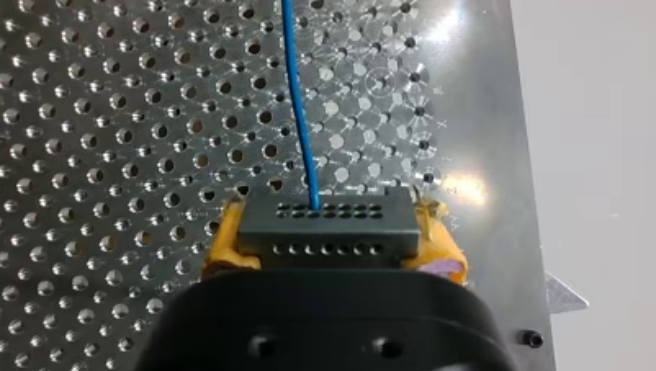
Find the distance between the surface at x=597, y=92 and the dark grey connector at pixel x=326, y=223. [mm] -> They're about 283mm apart.
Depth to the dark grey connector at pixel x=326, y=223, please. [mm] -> Depth: 118mm.
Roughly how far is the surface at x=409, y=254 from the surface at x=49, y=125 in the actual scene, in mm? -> About 253mm, straight-line.
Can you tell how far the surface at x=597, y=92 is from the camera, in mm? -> Looks like 327mm.
